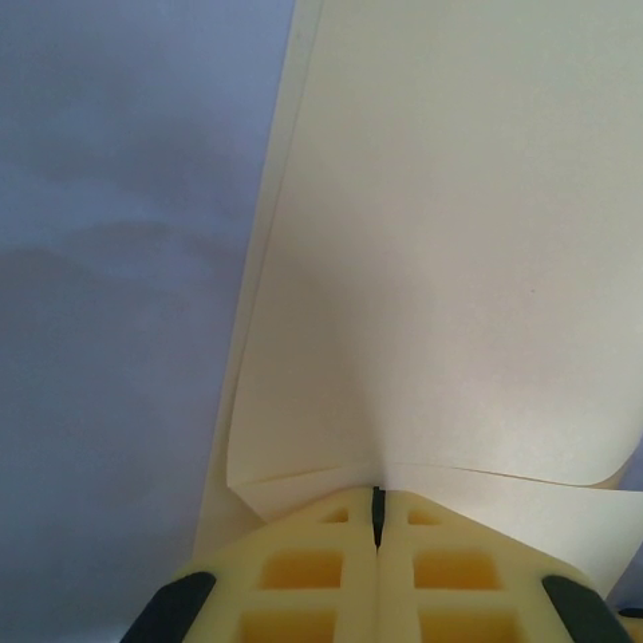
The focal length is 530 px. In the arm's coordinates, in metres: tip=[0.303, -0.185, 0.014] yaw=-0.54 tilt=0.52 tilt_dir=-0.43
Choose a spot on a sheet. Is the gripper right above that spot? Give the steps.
Sheet: at (490, 241)
Where the gripper would land: (371, 509)
Error right in the picture ≈ 0.021 m
Error up in the picture ≈ 0.047 m
Picture right, in the arm's axes = (cos(yaw), sin(yaw)) = (cos(-0.54), sin(-0.54)) = (0.858, -0.514)
Picture up, in the arm's axes = (-sin(yaw), cos(yaw)) = (0.514, 0.858)
Move = error right * picture right + error up * picture up = 0.021 * (0.858, -0.514) + 0.047 * (0.514, 0.858) = (0.042, 0.030) m
Target = tip + move = (0.303, -0.185) + (0.042, 0.030) = (0.345, -0.155) m
Distance to move = sqrt(0.042^2 + 0.030^2) = 0.052 m
Lined up (within 0.02 m)? 0.052 >= 0.02, so no
